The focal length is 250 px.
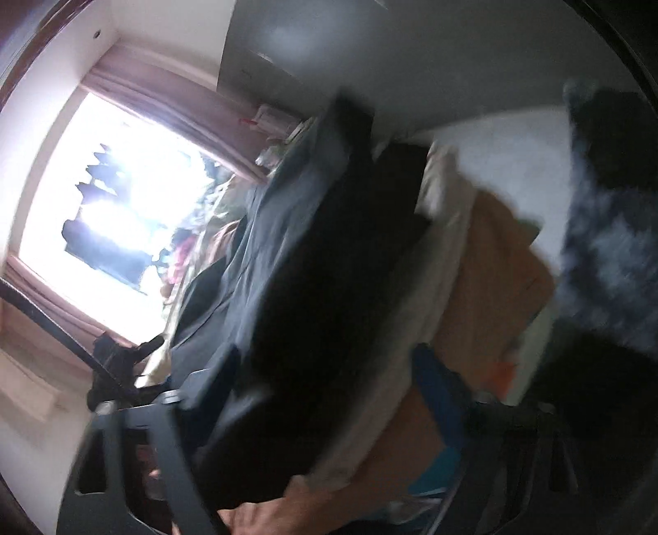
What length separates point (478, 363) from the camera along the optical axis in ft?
0.615

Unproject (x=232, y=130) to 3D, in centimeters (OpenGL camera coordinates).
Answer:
(-63.2, 98.4, -146.6)

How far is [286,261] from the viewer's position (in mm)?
138

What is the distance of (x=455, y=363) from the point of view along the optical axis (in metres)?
0.183

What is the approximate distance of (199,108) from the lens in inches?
53.79

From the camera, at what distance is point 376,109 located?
1178 mm

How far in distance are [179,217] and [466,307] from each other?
2287mm

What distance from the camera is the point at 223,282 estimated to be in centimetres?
30.8

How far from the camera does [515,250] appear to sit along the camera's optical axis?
19.5 centimetres

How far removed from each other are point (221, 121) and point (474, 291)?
6.062 feet

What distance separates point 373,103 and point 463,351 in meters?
1.383

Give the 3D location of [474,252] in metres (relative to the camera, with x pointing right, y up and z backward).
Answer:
(0.133, 0.020, -0.199)

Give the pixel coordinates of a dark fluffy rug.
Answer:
(609, 231)

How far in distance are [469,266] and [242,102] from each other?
193.4 centimetres

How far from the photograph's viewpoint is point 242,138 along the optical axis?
1494mm
